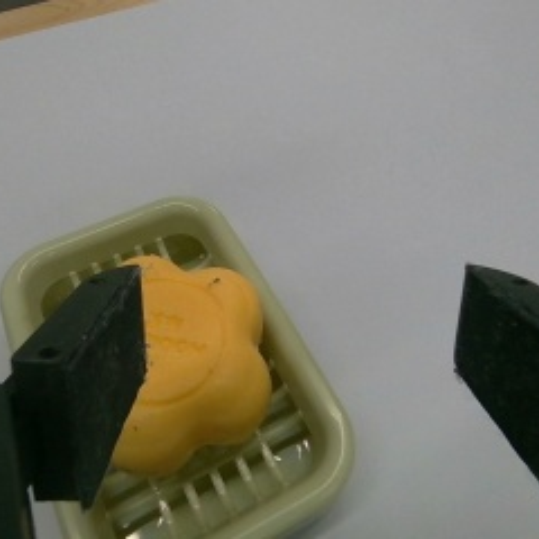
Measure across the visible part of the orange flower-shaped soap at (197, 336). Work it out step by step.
True size ≈ 5.5 cm
Endpoints: (191, 455), (202, 268)
Size in the image = √((202 - 191)² + (455 - 268)²) = 187 px
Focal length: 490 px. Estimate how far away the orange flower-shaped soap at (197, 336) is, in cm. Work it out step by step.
Depth = focal length × true size / size in the image = 490 × 5.5 / 187 = 14.4 cm
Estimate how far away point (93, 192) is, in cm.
23.1
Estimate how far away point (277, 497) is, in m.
0.134
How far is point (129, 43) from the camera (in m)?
0.299
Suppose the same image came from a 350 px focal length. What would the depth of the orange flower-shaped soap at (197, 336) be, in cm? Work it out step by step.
Depth = focal length × true size / size in the image = 350 × 5.5 / 187 = 10.3 cm
